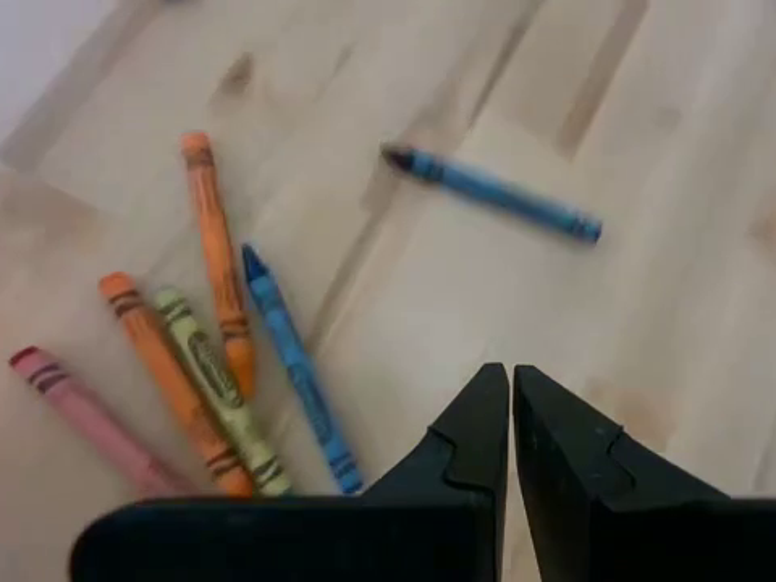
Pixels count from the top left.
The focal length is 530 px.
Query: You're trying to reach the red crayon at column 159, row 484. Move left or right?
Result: left
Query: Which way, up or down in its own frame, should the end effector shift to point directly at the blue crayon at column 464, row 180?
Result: up
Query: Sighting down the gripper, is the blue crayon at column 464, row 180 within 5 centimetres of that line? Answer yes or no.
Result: yes
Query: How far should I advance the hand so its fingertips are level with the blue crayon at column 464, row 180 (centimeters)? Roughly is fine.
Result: 11 centimetres
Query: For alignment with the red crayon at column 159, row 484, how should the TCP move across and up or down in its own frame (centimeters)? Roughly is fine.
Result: left 11 centimetres / down 6 centimetres
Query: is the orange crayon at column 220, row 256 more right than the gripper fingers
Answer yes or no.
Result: no
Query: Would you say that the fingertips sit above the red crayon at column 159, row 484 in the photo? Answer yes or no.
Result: yes
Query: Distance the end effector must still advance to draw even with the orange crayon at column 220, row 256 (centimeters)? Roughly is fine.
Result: 7 centimetres
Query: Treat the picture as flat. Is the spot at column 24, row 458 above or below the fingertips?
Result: below
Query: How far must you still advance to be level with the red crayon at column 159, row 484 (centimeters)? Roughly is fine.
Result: 4 centimetres
